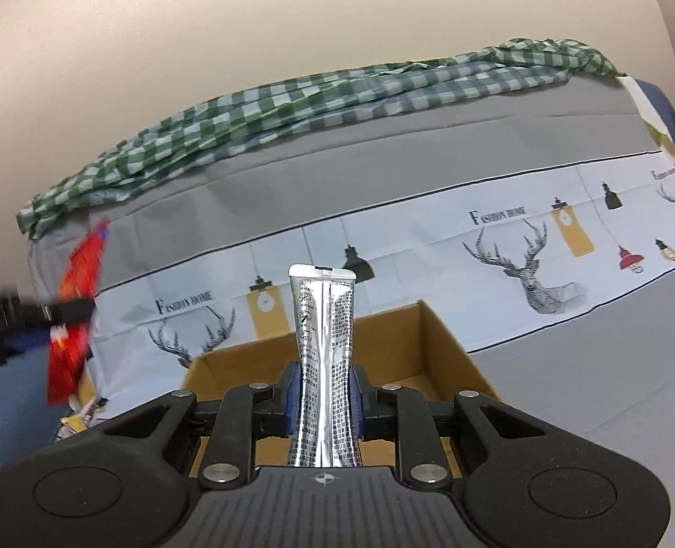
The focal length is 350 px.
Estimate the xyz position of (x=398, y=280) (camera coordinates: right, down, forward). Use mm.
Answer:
(106, 11, 604)

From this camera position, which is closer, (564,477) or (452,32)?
(564,477)

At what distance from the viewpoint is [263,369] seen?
0.403 m

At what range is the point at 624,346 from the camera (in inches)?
14.76

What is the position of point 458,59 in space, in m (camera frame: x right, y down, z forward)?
(0.275, -0.485, 0.650)

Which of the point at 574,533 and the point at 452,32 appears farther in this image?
the point at 452,32

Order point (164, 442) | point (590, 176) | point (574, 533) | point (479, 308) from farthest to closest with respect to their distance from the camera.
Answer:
point (590, 176) > point (479, 308) > point (164, 442) > point (574, 533)

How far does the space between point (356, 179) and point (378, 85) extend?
202 millimetres

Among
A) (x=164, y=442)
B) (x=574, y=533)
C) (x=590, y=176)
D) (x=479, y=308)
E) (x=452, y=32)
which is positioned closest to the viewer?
(x=574, y=533)

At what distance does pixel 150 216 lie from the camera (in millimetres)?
598

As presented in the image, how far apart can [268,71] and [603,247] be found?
0.829 m

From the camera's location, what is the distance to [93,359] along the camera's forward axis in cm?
58.5

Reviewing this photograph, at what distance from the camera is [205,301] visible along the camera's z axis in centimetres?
60.6

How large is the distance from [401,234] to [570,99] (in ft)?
1.967

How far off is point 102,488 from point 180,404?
1.53 inches

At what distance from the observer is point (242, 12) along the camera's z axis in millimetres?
660

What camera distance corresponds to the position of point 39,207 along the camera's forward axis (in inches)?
20.83

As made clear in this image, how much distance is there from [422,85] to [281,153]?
320mm

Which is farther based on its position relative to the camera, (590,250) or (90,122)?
(90,122)

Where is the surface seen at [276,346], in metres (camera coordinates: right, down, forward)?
(-0.070, 0.083, 0.394)

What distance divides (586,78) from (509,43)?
0.798 ft

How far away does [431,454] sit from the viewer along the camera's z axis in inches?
2.45

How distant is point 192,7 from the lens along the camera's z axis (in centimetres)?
63.2
